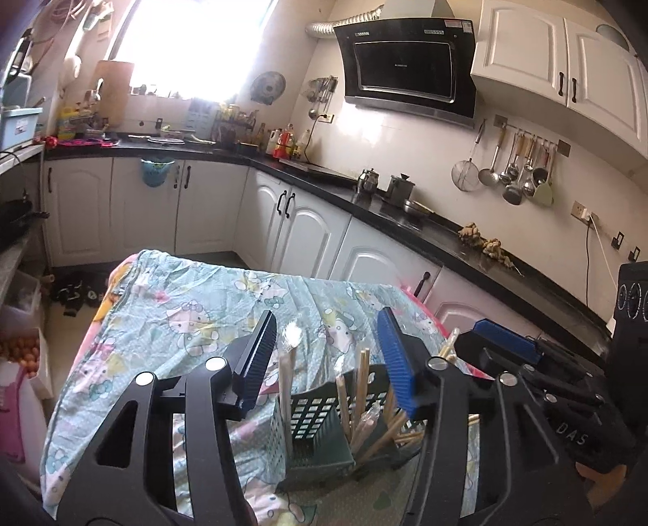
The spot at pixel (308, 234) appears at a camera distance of 1.112 metres.
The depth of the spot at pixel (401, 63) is 1.005 metres.
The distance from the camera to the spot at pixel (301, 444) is 0.248 metres.
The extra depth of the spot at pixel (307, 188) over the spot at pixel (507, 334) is 0.926 metres.
